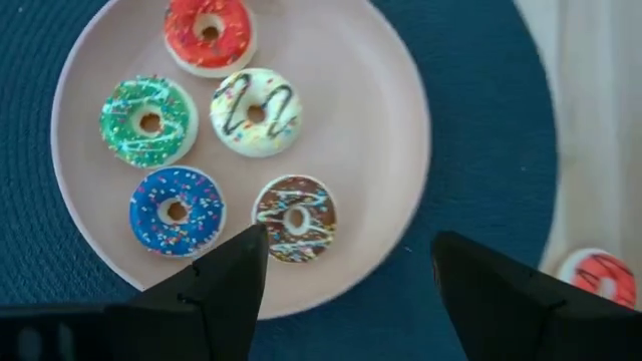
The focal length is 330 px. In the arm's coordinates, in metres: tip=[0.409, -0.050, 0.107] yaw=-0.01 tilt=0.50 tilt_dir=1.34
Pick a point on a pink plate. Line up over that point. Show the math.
Pink plate: at (386, 119)
Where the gripper would land: (329, 236)
Offset right in the image ~ 0.035 m
Offset up in the image ~ 0.067 m
Image right, in the arm's axes = (cos(yaw), sin(yaw)) = (cos(-0.01), sin(-0.01)) = (1.000, -0.010)
Image up, in the arm's axes = (-sin(yaw), cos(yaw)) = (0.010, 1.000)
Move = offset right * image right + offset up * image up = 0.035 * (1.000, -0.010) + 0.067 * (0.010, 1.000) = (0.036, 0.067) m
New position = tip + move = (0.409, -0.050) + (0.036, 0.067) = (0.445, 0.017) m
Length of the move = sqrt(0.036**2 + 0.067**2) = 0.076 m
Already lined up (within 0.02 m)? 0.076 >= 0.02, so no
